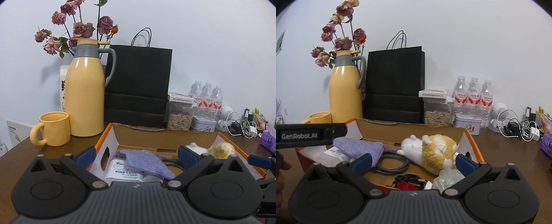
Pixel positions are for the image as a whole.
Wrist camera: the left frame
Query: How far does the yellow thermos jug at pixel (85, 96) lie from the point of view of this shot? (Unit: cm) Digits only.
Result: 35.3
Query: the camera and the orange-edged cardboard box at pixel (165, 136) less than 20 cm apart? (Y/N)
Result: N
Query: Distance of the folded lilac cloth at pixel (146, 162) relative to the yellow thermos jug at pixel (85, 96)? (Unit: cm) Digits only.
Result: 25.8
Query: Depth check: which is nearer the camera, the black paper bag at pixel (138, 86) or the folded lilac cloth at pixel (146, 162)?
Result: folded lilac cloth
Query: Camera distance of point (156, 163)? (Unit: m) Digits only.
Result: 0.224
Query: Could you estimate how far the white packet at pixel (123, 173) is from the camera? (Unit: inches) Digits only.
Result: 7.6
